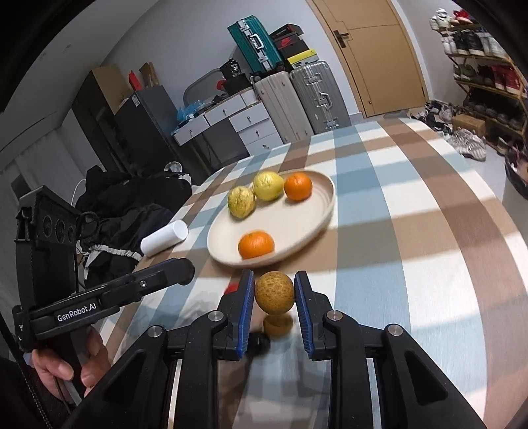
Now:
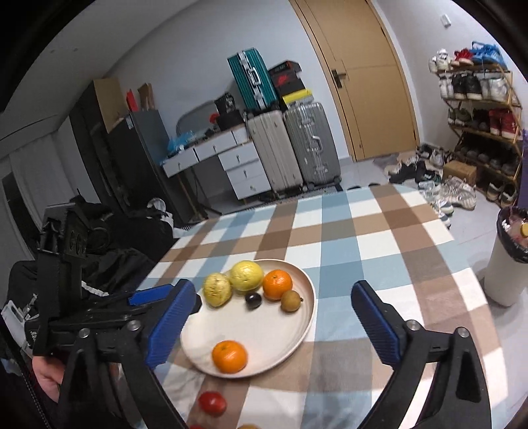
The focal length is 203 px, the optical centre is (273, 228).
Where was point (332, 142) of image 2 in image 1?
[341, 98]
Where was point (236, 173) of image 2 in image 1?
[248, 134]
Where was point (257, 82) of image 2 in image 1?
[260, 46]
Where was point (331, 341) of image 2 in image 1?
[353, 224]
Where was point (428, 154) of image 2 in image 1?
[437, 110]
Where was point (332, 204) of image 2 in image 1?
[343, 135]
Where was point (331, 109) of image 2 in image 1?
[337, 68]
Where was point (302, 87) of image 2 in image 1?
[306, 48]
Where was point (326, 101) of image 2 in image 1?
[332, 61]
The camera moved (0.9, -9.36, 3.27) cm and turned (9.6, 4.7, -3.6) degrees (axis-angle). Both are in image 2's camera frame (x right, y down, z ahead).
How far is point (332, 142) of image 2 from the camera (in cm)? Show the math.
Same point in image 1: (341, 98)
Lens distortion: too large to triangulate
Estimated depth ≈ 166.8 cm
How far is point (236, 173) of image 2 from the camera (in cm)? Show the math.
Same point in image 1: (248, 134)
Lens distortion: too large to triangulate
Estimated depth ≈ 192.5 cm
